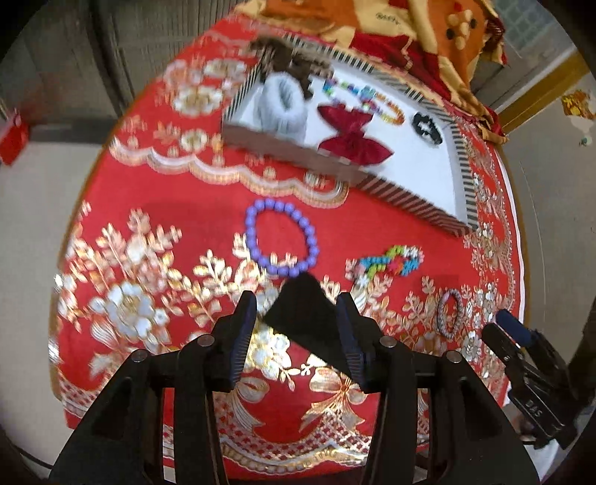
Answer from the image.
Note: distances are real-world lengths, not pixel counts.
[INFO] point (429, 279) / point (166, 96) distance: 381 millimetres
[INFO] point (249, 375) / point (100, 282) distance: 157 millimetres
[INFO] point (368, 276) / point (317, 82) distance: 266 millimetres
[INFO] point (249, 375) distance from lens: 167 millimetres
